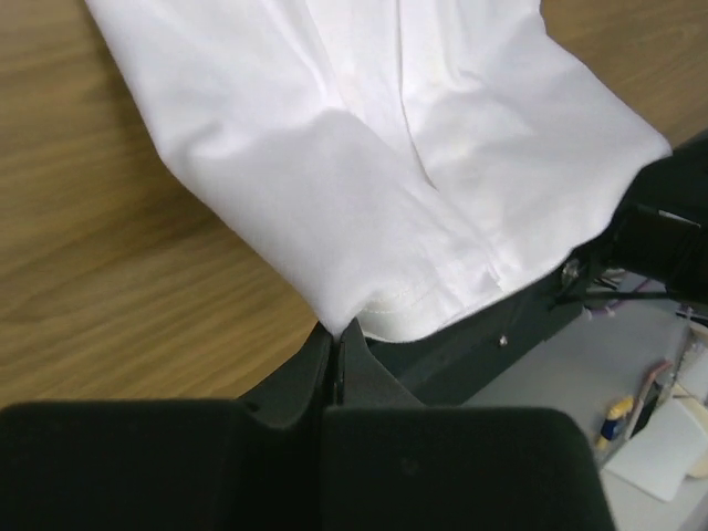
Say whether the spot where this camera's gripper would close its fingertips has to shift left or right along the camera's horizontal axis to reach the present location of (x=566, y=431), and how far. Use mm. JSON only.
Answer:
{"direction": "right", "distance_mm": 22}

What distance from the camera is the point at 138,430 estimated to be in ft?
0.10

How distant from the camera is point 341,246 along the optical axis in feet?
0.50

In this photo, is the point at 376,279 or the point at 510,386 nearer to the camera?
the point at 376,279

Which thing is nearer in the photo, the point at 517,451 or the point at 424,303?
the point at 517,451

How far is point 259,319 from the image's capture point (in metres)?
0.24

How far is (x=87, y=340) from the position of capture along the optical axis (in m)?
0.19

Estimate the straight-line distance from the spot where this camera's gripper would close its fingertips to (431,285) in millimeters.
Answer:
42

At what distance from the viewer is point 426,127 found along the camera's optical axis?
0.24 metres

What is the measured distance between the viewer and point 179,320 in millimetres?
211

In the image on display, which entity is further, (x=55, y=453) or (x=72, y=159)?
(x=72, y=159)

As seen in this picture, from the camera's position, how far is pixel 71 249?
0.17 m

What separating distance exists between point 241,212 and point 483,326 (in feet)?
0.90

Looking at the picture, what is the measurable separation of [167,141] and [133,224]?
0.04 m

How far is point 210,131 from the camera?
0.16 m

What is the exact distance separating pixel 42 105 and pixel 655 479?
1.92 metres

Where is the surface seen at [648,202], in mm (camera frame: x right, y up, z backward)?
(153, 35, -224)

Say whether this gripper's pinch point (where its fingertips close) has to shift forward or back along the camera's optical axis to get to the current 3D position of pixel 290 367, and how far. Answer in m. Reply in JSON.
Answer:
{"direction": "back", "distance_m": 0.052}

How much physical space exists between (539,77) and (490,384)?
280mm

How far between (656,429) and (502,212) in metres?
1.70

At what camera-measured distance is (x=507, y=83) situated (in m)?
0.25

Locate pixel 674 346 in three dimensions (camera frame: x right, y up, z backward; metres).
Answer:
(0.570, -0.136, -0.769)

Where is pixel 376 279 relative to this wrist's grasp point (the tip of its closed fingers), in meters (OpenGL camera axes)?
(0.013, 0.016, 0.000)

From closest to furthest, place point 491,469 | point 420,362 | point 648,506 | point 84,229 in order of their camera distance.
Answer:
point 491,469, point 84,229, point 420,362, point 648,506

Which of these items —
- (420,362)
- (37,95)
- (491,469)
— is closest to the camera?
(491,469)

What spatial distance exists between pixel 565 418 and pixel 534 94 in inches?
10.18

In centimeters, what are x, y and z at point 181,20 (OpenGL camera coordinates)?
(-6.5, 9.3, -15.9)
